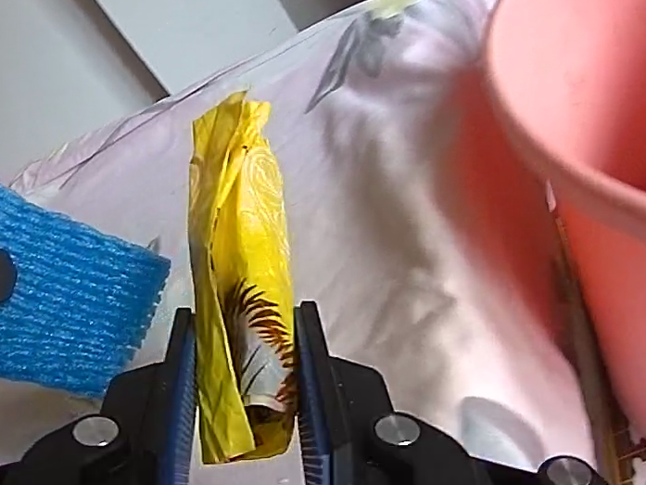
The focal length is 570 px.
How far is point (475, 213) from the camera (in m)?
0.189
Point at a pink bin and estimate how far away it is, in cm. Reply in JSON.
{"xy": [603, 81], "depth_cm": 25.0}
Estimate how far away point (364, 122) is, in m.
0.266
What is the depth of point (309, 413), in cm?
8.6
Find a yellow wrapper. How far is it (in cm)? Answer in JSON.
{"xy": [238, 227], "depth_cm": 11.8}
